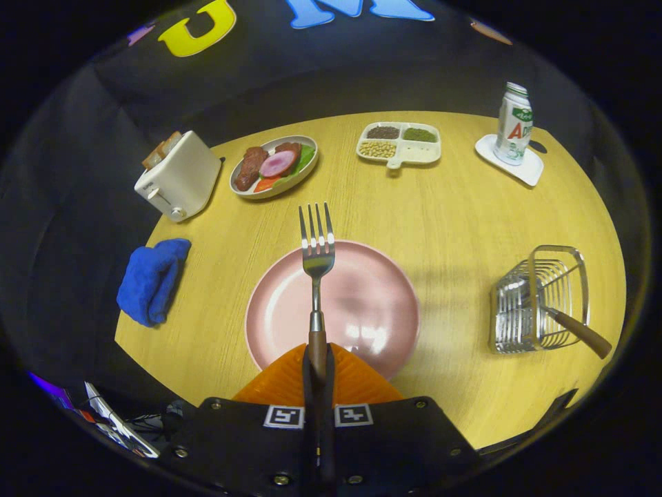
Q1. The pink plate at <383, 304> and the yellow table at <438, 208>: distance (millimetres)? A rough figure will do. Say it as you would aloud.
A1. one hundred seventy-eight millimetres

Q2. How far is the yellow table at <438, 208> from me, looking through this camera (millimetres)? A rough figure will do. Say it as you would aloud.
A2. two hundred ninety-four millimetres

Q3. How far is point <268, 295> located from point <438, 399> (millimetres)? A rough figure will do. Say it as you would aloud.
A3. two hundred forty-one millimetres

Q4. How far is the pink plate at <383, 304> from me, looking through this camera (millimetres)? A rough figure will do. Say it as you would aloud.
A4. two hundred thirty-three millimetres

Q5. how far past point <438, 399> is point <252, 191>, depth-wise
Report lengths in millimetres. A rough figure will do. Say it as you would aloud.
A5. two hundred forty-nine millimetres

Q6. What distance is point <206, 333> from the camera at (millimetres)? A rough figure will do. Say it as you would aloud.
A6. two hundred sixty-nine millimetres

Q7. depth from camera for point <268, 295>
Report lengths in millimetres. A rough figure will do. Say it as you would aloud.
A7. two hundred sixty-nine millimetres

